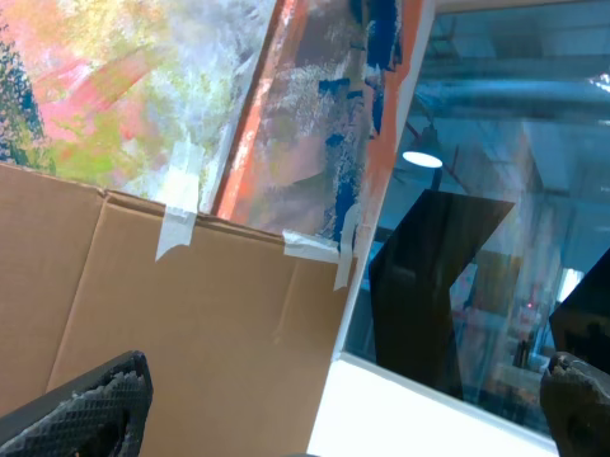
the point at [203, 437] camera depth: 69.6 centimetres
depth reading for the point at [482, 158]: 87.6 centimetres
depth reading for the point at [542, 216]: 79.0 centimetres
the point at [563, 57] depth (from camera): 80.5 centimetres
